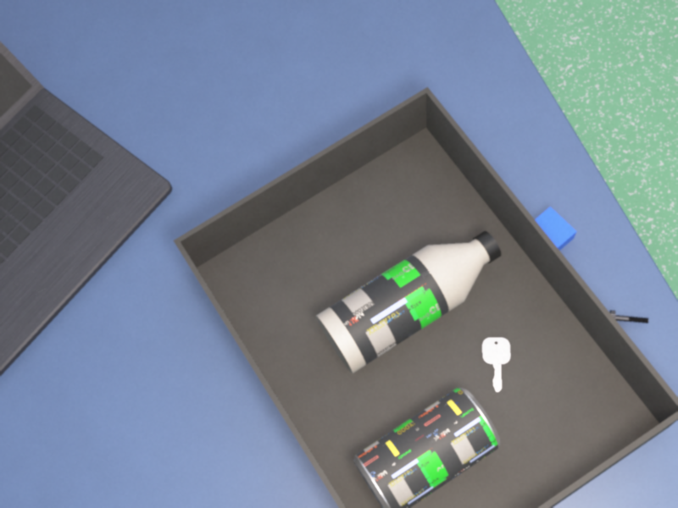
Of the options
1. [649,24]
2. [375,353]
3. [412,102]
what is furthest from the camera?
[649,24]

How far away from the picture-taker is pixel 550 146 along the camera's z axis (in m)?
1.01

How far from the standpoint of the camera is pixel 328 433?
0.91m

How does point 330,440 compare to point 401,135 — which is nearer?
point 330,440

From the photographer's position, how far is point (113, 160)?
1030 millimetres

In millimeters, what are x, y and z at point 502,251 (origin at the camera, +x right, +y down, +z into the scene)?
(167, -2, 963)

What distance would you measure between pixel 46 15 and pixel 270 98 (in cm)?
30.3

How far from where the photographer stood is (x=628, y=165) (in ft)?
6.28

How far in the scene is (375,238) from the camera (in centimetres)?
98.0

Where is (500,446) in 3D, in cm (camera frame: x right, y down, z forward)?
(15.3, 18.3, 89.1)

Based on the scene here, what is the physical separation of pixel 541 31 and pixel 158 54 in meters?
1.18

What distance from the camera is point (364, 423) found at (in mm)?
910

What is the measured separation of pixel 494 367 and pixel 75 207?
474mm

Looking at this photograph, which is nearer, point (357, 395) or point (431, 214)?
point (357, 395)

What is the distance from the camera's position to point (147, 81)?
1079 mm

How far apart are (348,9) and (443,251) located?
349mm

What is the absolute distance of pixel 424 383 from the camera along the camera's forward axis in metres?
0.92
